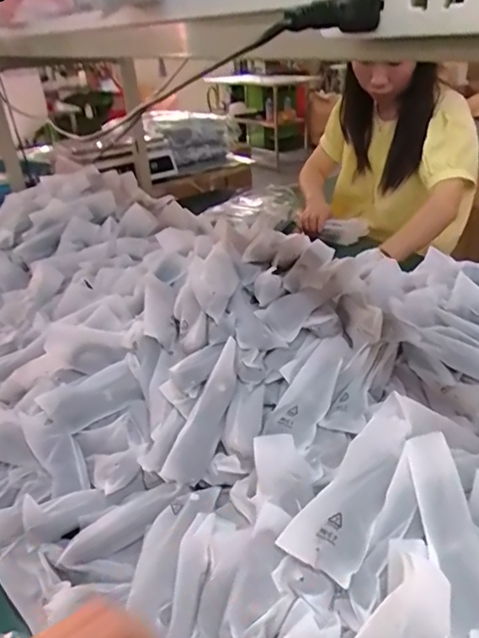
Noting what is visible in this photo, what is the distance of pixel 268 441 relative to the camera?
1.483 ft

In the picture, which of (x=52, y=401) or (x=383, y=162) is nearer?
(x=52, y=401)

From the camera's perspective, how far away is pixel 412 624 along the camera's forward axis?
32.2 cm

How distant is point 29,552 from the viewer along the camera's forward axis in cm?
50.4

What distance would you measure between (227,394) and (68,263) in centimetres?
49.2

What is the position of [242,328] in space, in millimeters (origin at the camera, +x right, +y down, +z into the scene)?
(4, 11, 580)

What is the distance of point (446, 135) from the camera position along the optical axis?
3.494ft

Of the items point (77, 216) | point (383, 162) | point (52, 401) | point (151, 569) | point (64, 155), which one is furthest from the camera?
point (64, 155)

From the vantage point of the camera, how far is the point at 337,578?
37.4 cm

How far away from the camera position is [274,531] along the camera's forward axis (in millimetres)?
414

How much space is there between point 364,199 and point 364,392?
930 mm

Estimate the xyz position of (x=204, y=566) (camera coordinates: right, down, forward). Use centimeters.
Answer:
(-2.9, 20.8, 42.3)

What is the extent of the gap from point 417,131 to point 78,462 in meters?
0.965

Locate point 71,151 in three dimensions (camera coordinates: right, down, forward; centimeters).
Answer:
(-47.2, -47.2, 144.5)

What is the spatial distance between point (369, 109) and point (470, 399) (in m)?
0.927

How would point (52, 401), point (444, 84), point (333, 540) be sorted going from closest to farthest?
1. point (333, 540)
2. point (52, 401)
3. point (444, 84)

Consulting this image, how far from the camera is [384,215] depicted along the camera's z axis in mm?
1239

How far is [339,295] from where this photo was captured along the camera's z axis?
655mm

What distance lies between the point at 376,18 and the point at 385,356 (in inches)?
15.54

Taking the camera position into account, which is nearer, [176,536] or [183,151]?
[176,536]

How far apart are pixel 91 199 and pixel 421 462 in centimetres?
82.8

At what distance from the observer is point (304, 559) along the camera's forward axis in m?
0.388

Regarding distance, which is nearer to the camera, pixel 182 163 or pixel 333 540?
pixel 333 540
